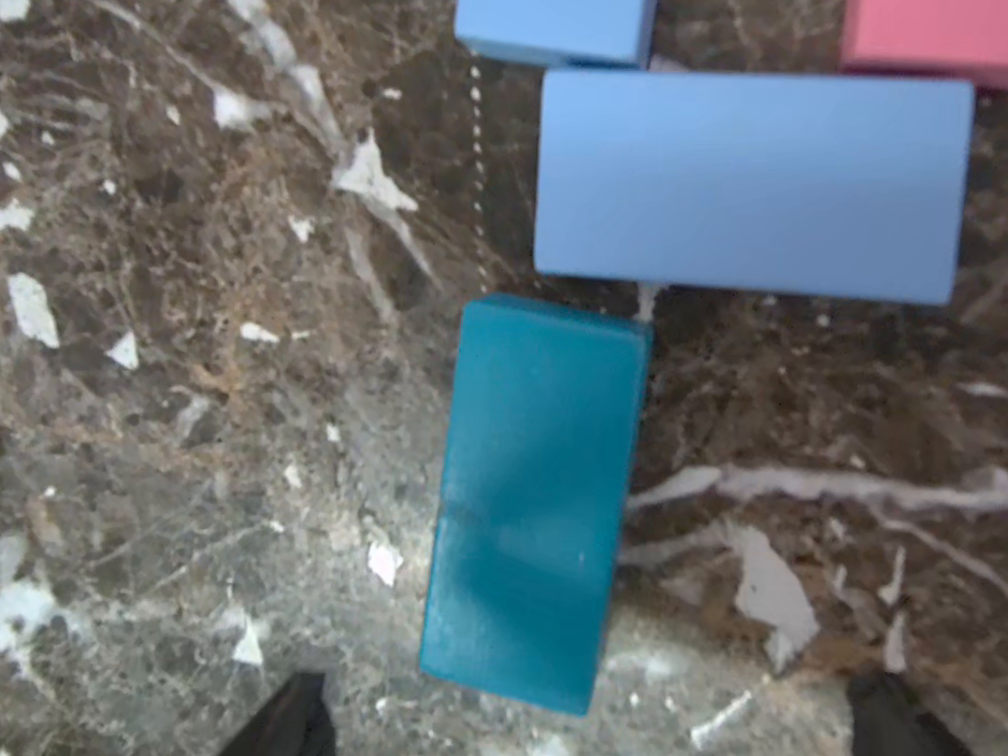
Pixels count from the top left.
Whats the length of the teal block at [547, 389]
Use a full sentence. The longest side of the teal block at [547, 389] is approximately 0.059 m.
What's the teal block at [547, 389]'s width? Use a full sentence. Edge to edge, the teal block at [547, 389] spans 0.029 m.
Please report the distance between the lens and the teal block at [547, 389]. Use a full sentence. The teal block at [547, 389] is at a depth of 0.112 m.
